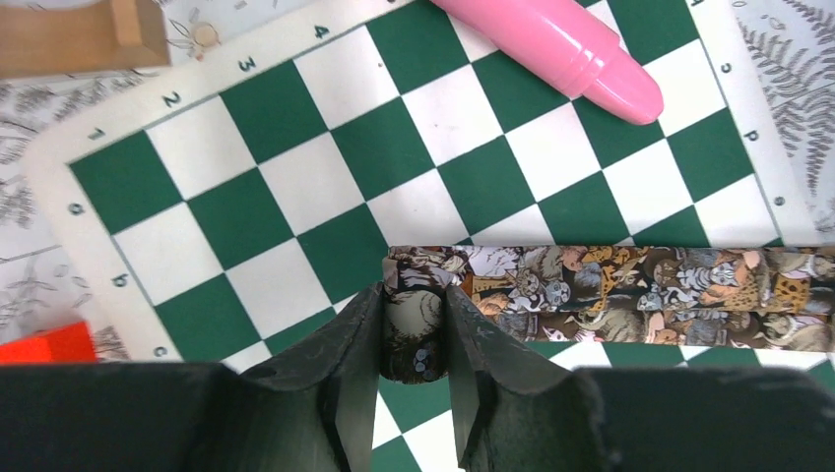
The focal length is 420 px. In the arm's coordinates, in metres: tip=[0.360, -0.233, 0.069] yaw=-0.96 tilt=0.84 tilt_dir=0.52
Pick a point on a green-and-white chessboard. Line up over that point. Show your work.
Green-and-white chessboard: at (354, 135)
Spot straight below the gripper: (413, 293)
Offset right in the picture ≈ -0.024 m
Offset up in the picture ≈ 0.065 m
Picture right, in the arm's axes = (cos(yaw), sin(yaw)) = (cos(-0.96), sin(-0.96)) = (0.574, -0.819)
Picture up, in the arm's axes = (-sin(yaw), cos(yaw)) = (0.819, 0.574)
Move = offset right · picture right + offset up · picture up = -0.024 · (0.574, -0.819) + 0.065 · (0.819, 0.574) = (0.039, 0.057) m
Goal = tip + move = (0.360, -0.233) + (0.039, 0.057) = (0.399, -0.176) m
Length of the move = √(0.039² + 0.057²) = 0.069 m
Lined up to begin with (within 0.02 m)? 0.069 ≥ 0.02, so no
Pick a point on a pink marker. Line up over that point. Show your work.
Pink marker: at (546, 31)
Spot straight below the gripper: (413, 293)
Offset right in the picture ≈ 0.056 m
Offset up in the picture ≈ 0.104 m
Picture right, in the arm's axes = (cos(yaw), sin(yaw)) = (cos(-0.96), sin(-0.96)) = (0.574, -0.819)
Picture up, in the arm's axes = (-sin(yaw), cos(yaw)) = (0.819, 0.574)
Move = offset right · picture right + offset up · picture up = 0.056 · (0.574, -0.819) + 0.104 · (0.819, 0.574) = (0.117, 0.014) m
Goal = tip + move = (0.360, -0.233) + (0.117, 0.014) = (0.477, -0.219) m
Length of the move = √(0.117² + 0.014²) = 0.118 m
Lined up to begin with (within 0.02 m)? 0.118 ≥ 0.02, so no
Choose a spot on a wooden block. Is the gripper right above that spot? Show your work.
Wooden block: at (102, 36)
Spot straight below the gripper: (413, 293)
Offset right in the picture ≈ -0.125 m
Offset up in the picture ≈ 0.100 m
Picture right, in the arm's axes = (cos(yaw), sin(yaw)) = (cos(-0.96), sin(-0.96)) = (0.574, -0.819)
Picture up, in the arm's axes = (-sin(yaw), cos(yaw)) = (0.819, 0.574)
Move = offset right · picture right + offset up · picture up = -0.125 · (0.574, -0.819) + 0.100 · (0.819, 0.574) = (0.010, 0.160) m
Goal = tip + move = (0.360, -0.233) + (0.010, 0.160) = (0.370, -0.073) m
Length of the move = √(0.010² + 0.160²) = 0.160 m
Lined up (within 0.02 m)? 0.160 ≥ 0.02, so no
